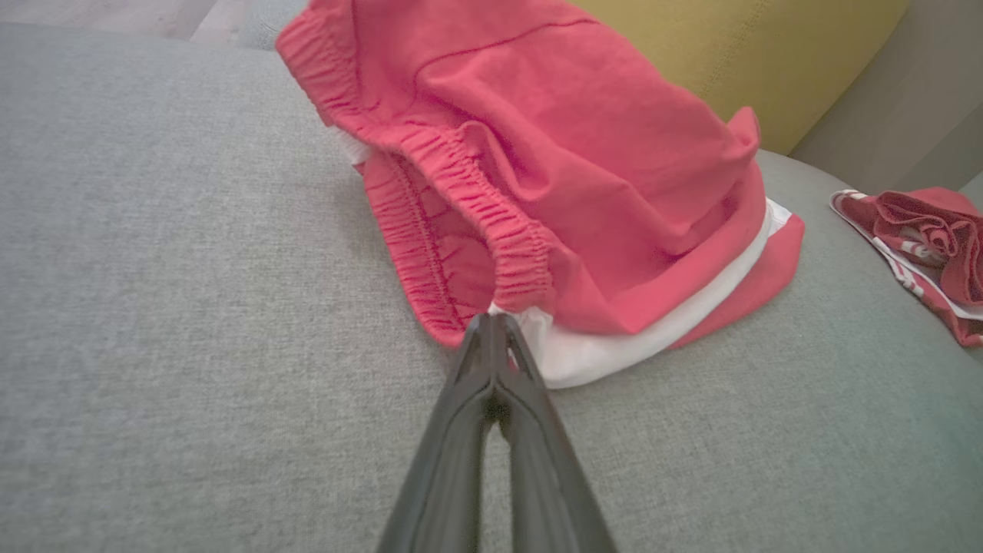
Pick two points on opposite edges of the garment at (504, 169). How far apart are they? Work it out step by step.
Real size ≈ 12.1 cm
Opposite edges: (382, 234), (670, 83)
Apparent size = √((670 − 382)² + (234 − 83)²) = 325 px
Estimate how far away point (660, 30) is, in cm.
58.9
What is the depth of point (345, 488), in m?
0.104
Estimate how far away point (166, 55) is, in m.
0.229
